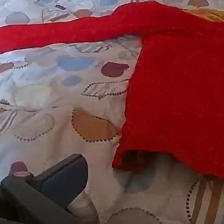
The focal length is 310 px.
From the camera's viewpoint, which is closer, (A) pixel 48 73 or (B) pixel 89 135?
(B) pixel 89 135

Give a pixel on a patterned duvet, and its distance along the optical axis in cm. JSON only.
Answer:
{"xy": [28, 79], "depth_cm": 46.5}

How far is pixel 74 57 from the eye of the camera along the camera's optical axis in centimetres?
51.1

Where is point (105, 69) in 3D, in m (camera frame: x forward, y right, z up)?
(0.488, -0.011, 0.068)

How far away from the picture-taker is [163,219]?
0.28 meters

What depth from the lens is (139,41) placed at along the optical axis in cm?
59.5

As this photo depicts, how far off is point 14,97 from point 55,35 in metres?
0.22

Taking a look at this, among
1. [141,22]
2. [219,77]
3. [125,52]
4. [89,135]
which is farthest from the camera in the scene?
[141,22]

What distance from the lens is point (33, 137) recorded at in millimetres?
320

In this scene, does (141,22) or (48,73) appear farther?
(141,22)

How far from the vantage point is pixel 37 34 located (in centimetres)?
61.6

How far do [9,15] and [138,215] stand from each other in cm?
57.8

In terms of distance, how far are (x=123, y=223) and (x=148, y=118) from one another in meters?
0.11

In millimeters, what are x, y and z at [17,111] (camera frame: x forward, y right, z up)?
(399, -129, -2)

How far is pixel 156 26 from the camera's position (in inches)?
23.01

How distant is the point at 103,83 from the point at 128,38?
0.659 ft

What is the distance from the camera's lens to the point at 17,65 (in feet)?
1.74

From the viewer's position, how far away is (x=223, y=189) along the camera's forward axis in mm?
275
